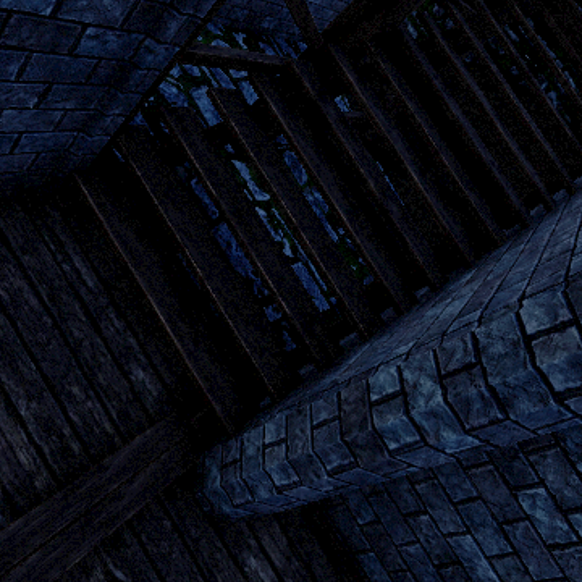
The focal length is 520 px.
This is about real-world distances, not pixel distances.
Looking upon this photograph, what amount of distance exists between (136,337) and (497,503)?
2426 millimetres

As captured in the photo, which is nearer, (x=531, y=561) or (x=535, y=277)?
(x=535, y=277)

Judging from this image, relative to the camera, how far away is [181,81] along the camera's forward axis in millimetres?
5228

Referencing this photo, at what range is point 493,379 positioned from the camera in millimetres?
2039

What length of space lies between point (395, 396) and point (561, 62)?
8.24m

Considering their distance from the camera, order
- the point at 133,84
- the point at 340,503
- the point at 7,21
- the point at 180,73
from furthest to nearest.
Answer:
the point at 180,73 > the point at 340,503 > the point at 133,84 > the point at 7,21

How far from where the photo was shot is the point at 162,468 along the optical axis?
302cm

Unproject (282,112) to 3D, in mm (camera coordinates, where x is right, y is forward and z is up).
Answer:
(-80, 3969, 1370)

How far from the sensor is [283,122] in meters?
3.91

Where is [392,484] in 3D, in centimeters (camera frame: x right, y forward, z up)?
(65, 342, -126)

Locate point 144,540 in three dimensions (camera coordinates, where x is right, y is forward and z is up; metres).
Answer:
(-0.80, 2.78, -1.36)

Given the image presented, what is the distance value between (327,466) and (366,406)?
0.39 meters

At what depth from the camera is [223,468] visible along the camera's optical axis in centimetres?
303

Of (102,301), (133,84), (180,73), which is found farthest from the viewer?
(180,73)

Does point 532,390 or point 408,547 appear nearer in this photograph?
point 532,390

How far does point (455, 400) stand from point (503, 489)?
4.19 ft

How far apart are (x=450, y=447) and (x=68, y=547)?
1864mm

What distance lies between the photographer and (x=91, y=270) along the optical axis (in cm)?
334

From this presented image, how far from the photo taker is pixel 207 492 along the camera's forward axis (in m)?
3.07

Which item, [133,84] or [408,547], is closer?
[133,84]

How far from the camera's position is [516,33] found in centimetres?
860

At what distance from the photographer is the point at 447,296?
3.47m

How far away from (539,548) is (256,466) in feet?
5.57
